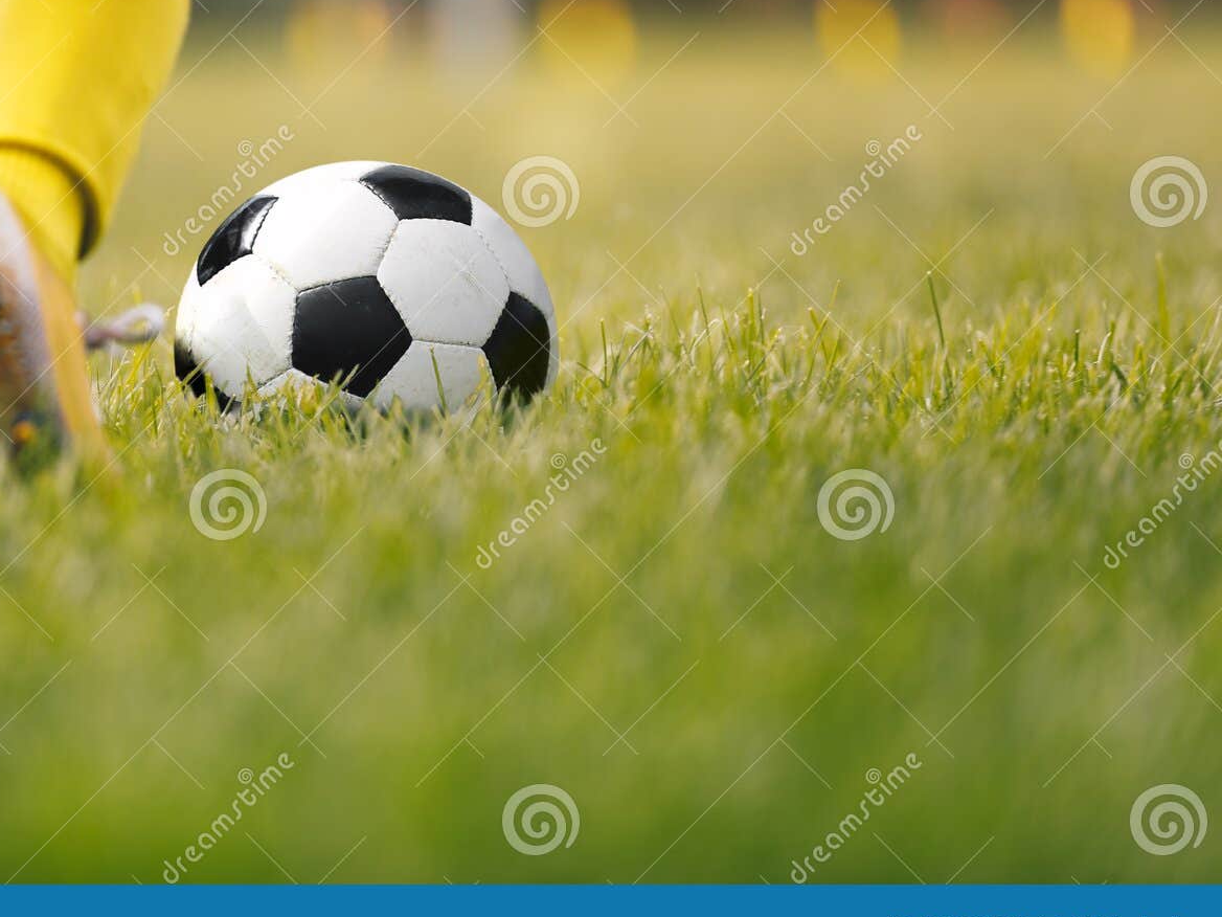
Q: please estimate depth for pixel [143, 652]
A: Approximately 1.16 meters
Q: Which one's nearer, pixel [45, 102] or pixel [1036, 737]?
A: Pixel [1036, 737]
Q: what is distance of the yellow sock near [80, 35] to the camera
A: Approximately 1.38 meters
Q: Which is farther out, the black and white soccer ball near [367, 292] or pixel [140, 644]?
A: The black and white soccer ball near [367, 292]
